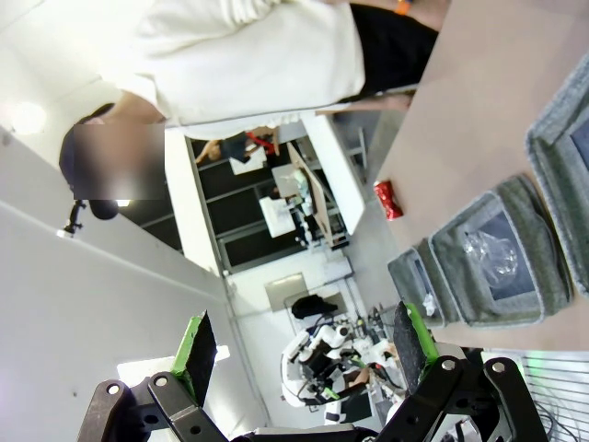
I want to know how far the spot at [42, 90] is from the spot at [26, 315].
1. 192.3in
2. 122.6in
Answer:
2
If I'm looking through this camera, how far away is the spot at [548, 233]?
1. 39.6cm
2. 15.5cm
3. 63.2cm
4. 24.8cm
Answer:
1
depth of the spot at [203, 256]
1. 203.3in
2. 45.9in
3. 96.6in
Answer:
1
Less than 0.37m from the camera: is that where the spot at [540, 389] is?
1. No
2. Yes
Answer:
1
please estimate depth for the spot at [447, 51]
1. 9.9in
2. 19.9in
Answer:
2
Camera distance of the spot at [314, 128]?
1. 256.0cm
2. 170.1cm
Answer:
1
